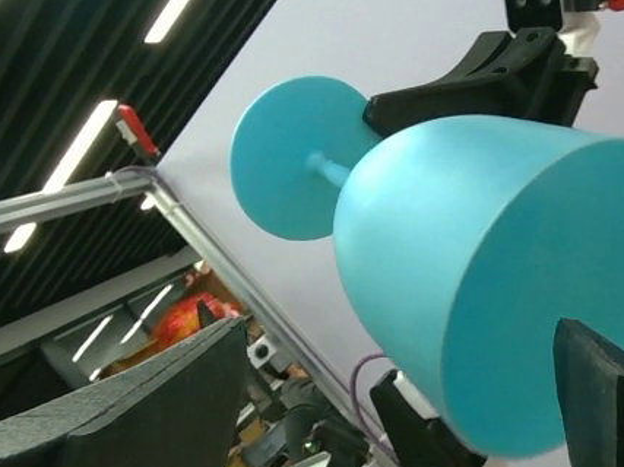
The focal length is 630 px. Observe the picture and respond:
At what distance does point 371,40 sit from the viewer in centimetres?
86.9

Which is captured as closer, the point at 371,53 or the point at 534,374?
the point at 534,374

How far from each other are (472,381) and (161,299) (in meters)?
5.03

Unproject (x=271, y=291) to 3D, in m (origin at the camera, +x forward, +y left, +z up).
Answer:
(1.068, 0.062, -0.096)

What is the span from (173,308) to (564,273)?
504.1cm

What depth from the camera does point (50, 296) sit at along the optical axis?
15.356ft

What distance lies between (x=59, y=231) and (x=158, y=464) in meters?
4.37

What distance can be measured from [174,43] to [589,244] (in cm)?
325.7

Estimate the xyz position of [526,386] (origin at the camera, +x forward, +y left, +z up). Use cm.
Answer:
(14.6, -5.2, -3.7)

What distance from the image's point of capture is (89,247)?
458.8cm

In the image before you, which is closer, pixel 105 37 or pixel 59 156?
pixel 105 37

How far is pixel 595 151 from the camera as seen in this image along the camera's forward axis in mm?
140

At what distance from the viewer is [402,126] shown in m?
0.29

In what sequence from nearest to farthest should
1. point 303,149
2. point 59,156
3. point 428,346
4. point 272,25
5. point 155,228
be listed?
point 428,346
point 303,149
point 272,25
point 59,156
point 155,228

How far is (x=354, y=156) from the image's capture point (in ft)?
0.94

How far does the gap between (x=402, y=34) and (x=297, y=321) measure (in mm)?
491

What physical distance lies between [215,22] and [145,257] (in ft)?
7.59

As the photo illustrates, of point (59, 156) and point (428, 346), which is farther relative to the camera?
point (59, 156)

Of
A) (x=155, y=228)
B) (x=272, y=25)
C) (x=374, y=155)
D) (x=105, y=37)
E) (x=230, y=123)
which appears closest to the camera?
(x=374, y=155)

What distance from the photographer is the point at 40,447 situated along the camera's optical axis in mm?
80

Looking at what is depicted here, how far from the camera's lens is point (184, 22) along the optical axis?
313.4cm

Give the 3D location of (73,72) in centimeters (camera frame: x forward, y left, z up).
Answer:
(285.5, 97.3, 67.4)

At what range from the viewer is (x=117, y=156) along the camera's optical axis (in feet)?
11.84
